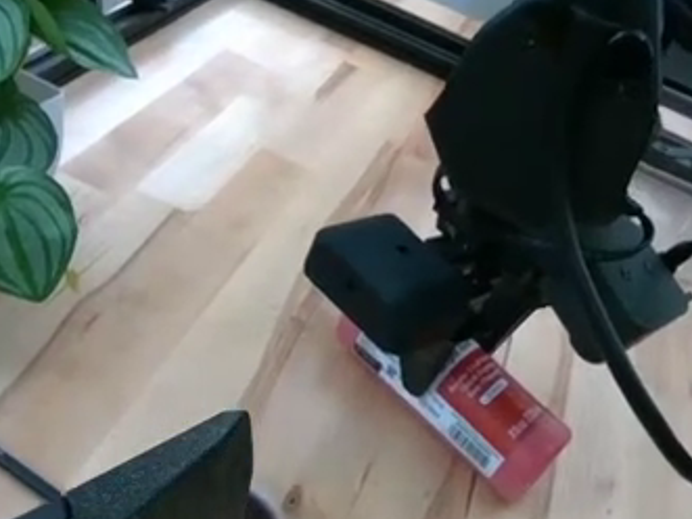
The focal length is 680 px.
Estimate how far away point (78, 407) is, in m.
0.319
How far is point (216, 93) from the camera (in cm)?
52.8
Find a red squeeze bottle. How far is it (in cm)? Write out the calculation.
Location: (479, 409)
Edges: (422, 418), (487, 352)
Span in the image = √((487 - 422)² + (418 - 352)²) = 93 px
Actual span ≈ 4.9 cm
Depth = focal length · actual span / span in the image = 680 · 4.9 / 93 = 35.8 cm
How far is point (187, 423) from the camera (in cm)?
33.2
